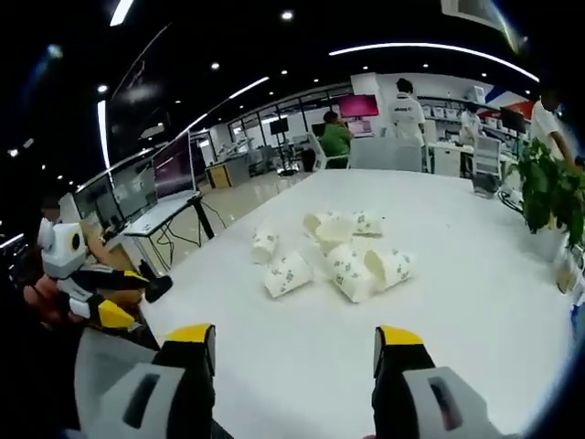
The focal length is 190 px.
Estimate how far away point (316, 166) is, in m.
2.200
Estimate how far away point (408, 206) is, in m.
0.547
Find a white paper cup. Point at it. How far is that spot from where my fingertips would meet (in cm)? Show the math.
Where the fingertips would meet: pixel (309, 312), depth ≈ 12.8 cm
White paper cup: pixel (352, 276), depth ≈ 28.8 cm
Forward = object depth - fingertip depth = 28.8 - 12.8 = 16.0 cm
Right of the fingertips ≈ 8.1 cm
Down from the fingertips ≈ 1.2 cm
Distance = sqrt(forward^2 + right^2 + down^2) = sqrt(16.0^2 + 8.1^2 + 1.2^2) = 18.0 cm
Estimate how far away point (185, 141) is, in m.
0.561
